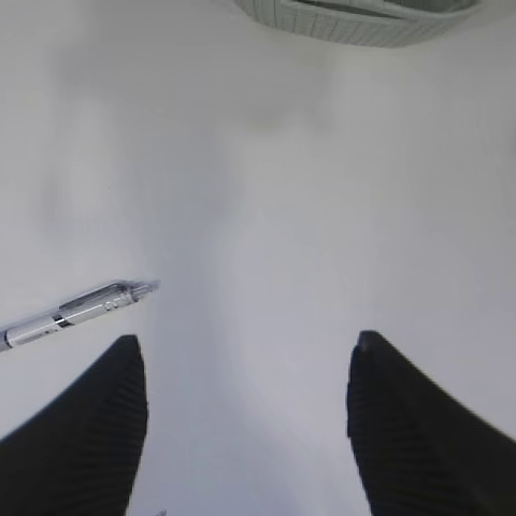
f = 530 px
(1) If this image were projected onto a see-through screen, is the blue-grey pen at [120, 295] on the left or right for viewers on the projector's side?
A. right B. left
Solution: B
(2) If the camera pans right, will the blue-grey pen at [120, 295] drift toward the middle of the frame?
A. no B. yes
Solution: A
